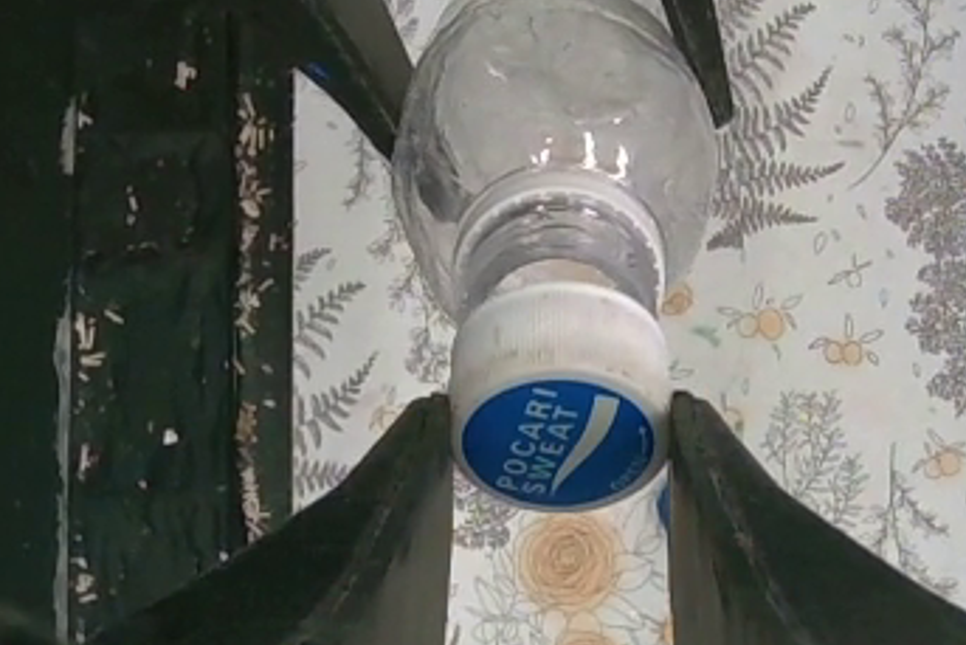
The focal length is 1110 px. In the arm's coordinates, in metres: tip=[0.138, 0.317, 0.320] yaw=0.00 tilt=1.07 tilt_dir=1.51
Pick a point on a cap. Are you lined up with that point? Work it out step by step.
Cap: pixel (559, 364)
Spot straight below the gripper: (565, 419)
Gap right in the picture ≈ -0.002 m
Gap up in the picture ≈ 0.006 m
Picture right, in the arm's axes = (cos(yaw), sin(yaw)) = (cos(0.00), sin(0.00)) = (1.000, 0.000)
Picture up, in the arm's axes = (-sin(yaw), cos(yaw)) = (0.000, 1.000)
Move = gap right · picture right + gap up · picture up = -0.002 · (1.000, 0.000) + 0.006 · (0.000, 1.000) = (-0.002, 0.006) m
New position = tip + move = (0.138, 0.317) + (-0.002, 0.006) = (0.136, 0.323) m
Distance to move = √((-0.002)² + 0.006²) = 0.006 m
Lined up (within 0.02 m)? 0.006 < 0.02, so yes
